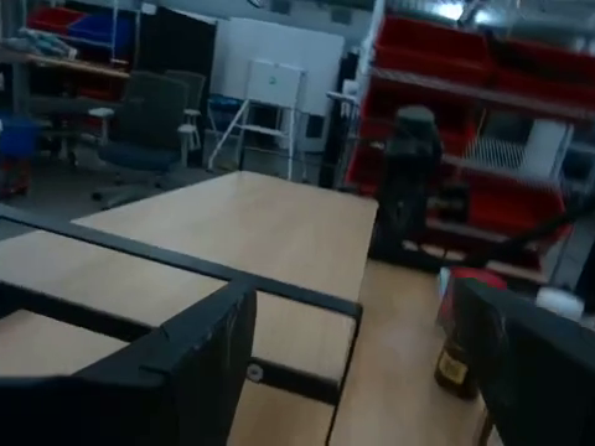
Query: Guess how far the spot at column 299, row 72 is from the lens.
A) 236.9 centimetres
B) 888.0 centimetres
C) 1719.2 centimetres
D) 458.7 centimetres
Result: D
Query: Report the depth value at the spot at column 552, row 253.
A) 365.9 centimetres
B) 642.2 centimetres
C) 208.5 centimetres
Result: C
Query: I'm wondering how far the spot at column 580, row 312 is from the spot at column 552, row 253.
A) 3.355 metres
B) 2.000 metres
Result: B
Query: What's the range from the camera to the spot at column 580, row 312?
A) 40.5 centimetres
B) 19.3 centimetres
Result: A
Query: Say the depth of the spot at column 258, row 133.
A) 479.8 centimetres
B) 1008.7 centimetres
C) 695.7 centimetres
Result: A
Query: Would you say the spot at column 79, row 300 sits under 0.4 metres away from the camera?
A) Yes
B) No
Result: A
